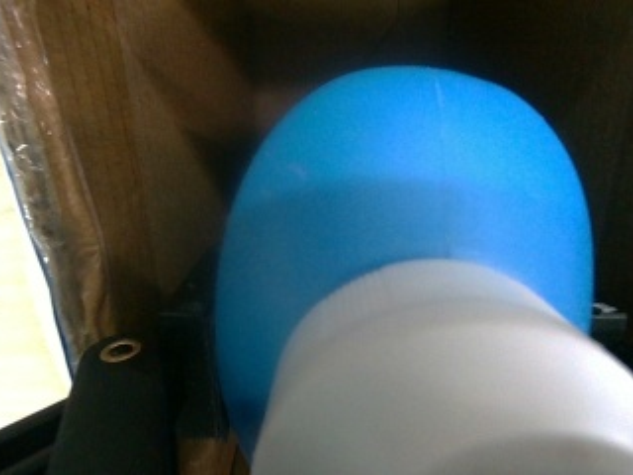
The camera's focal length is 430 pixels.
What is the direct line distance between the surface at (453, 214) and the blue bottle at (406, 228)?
Roughly 0.9cm.

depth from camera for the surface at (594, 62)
Roughly 8.7cm.

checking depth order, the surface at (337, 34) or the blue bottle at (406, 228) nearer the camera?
The blue bottle at (406, 228).

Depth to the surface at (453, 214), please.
Roughly 7.7cm.

